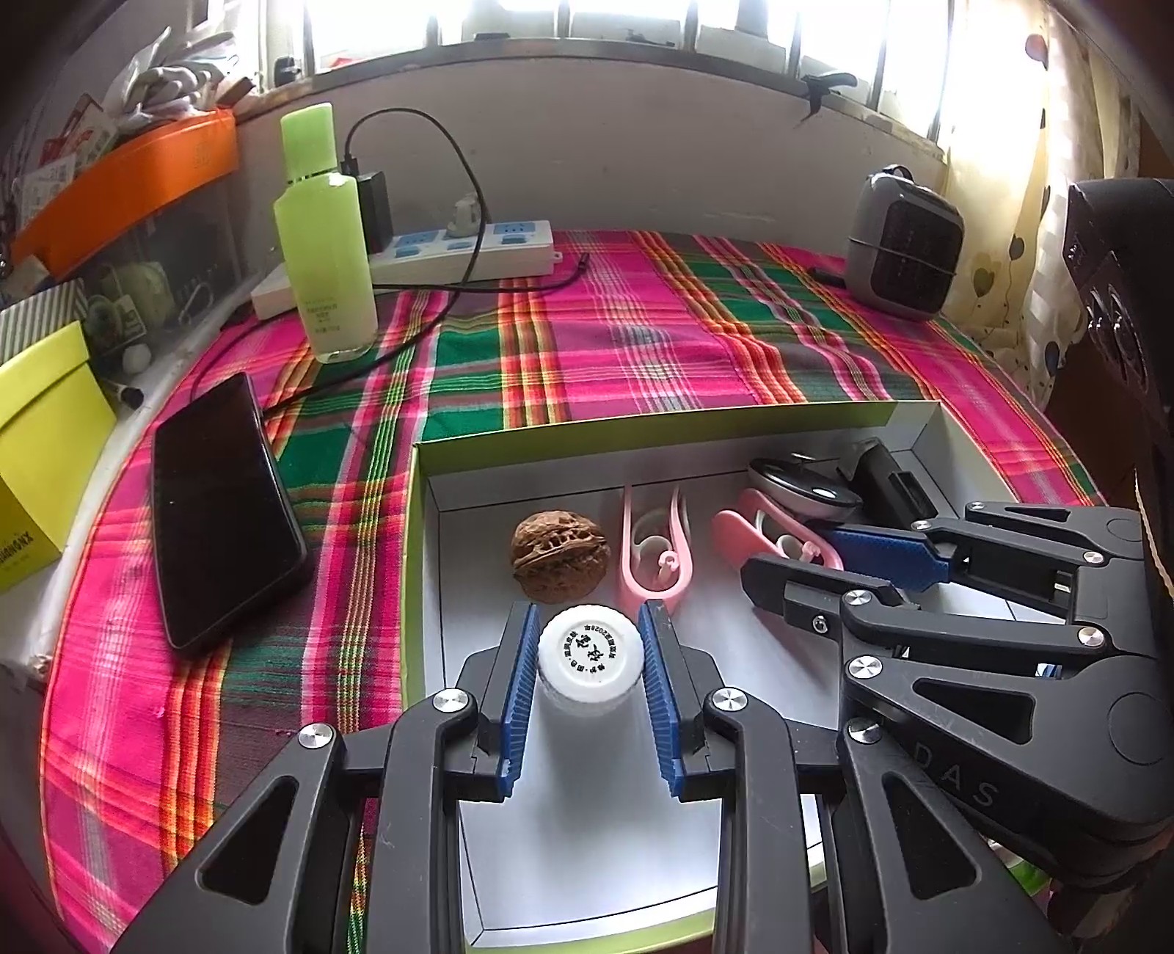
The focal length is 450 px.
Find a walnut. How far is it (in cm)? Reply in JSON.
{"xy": [562, 555], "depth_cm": 12.7}
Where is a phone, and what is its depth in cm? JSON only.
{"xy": [221, 514], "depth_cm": 14.5}
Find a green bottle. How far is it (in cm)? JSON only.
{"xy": [323, 235], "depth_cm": 17.9}
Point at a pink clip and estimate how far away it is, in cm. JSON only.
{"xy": [655, 547], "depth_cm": 14.0}
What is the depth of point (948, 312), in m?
0.496
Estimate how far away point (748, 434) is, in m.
0.164
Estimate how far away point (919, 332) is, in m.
0.318
